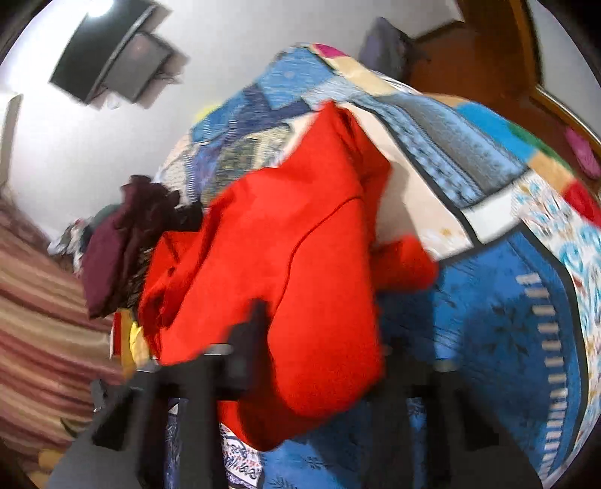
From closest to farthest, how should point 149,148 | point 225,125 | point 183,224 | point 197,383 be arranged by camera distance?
point 197,383 → point 183,224 → point 225,125 → point 149,148

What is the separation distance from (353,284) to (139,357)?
627 millimetres

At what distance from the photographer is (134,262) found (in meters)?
0.346

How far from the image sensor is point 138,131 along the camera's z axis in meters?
1.106

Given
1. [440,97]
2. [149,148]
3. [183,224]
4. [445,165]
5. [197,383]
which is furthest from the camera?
[149,148]

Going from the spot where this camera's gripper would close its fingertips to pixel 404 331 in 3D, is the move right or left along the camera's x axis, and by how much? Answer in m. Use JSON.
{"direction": "right", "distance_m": 0.055}

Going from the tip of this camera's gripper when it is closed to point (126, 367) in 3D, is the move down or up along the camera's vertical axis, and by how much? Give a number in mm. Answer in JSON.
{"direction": "down", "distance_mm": 474}

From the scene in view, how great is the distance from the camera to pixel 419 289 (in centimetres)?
11.0

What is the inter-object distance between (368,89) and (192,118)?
1.221 meters

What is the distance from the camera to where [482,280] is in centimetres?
9.3

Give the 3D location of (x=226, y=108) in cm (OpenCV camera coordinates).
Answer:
(-21.0, -44.6, 60.9)

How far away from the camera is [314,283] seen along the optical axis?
9.7 centimetres

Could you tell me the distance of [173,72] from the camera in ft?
2.959

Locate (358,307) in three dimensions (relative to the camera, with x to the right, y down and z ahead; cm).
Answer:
(2.4, 2.1, 8.1)

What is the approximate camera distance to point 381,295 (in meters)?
0.119

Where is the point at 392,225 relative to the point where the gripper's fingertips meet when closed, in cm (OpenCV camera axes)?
(6.7, -5.3, 1.8)

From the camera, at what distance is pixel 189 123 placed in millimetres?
1199

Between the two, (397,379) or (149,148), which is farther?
(149,148)

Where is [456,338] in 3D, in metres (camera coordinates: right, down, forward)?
(0.080, 0.043, 0.086)

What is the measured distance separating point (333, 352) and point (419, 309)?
0.195 feet

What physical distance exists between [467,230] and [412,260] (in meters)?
0.054

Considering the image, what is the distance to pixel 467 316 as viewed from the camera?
0.291 feet

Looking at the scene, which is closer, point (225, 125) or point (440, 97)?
point (440, 97)

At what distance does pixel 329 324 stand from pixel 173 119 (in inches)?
61.21

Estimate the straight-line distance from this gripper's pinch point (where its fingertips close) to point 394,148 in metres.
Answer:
0.164

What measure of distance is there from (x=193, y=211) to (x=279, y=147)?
277 mm

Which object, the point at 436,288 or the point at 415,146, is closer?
the point at 436,288
